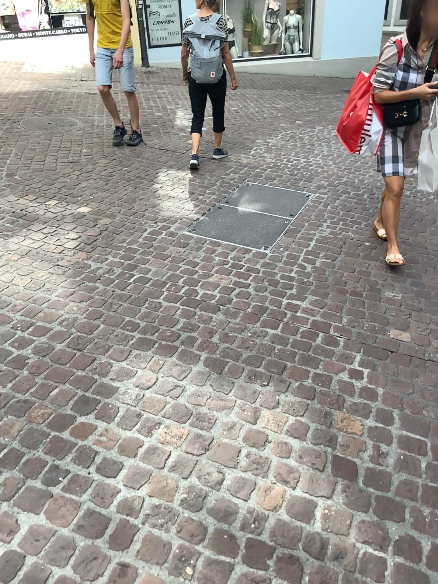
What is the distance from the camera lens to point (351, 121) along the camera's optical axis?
306 cm

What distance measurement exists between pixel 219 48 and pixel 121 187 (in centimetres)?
153

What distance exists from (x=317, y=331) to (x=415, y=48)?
5.69 ft

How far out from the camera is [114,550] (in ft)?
4.76

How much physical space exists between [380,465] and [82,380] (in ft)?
4.04

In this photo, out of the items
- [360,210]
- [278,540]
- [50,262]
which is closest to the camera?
[278,540]

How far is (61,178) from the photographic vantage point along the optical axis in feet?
13.9

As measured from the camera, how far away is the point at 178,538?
149cm

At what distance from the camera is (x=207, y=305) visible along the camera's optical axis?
262cm

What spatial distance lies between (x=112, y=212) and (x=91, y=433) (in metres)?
2.17

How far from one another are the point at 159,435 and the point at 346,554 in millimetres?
751

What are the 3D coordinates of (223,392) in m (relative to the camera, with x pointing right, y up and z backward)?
(0.02, -0.45, -2.06)

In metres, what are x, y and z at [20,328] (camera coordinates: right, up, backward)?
(-0.96, -0.21, -2.36)

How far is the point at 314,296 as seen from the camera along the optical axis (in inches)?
109

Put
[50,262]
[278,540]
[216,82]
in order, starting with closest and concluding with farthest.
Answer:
[278,540], [50,262], [216,82]

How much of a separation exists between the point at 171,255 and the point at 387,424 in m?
1.71

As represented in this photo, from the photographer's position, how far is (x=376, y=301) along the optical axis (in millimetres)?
2744

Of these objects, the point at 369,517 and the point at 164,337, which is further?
the point at 164,337

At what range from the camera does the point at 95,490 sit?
1620 millimetres

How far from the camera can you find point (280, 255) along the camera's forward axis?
10.5ft

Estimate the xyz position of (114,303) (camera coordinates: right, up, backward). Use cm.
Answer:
(-56, -9, -260)

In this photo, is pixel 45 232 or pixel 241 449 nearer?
pixel 241 449
